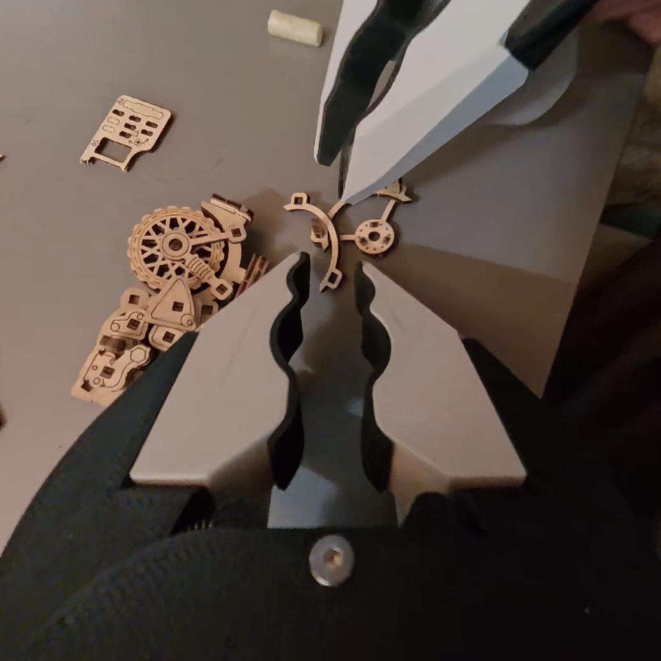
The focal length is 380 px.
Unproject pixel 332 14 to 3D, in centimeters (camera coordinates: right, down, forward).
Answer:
(0.1, -15.7, 17.6)

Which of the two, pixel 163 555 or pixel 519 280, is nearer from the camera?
pixel 163 555

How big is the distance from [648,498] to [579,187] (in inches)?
4.58

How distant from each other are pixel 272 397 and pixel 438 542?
0.040 metres

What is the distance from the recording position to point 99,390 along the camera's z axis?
128 millimetres

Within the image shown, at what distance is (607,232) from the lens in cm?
26.6

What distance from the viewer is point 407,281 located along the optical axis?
15.3 centimetres

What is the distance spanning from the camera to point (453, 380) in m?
0.083

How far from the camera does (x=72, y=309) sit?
0.531 ft

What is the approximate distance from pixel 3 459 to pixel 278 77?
19.7 cm

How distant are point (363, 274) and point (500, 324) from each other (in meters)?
0.064

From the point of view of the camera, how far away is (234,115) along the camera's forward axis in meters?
0.171

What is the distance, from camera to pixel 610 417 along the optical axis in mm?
140

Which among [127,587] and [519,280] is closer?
[127,587]

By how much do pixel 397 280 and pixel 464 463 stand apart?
0.316ft

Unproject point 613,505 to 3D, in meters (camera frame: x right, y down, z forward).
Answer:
(0.044, 0.027, 0.062)

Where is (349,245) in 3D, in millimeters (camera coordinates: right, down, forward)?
(8, -37, 157)

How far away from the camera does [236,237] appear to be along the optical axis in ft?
0.475

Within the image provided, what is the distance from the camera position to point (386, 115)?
0.098 metres

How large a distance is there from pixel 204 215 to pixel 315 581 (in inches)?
5.21

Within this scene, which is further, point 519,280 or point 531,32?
point 519,280
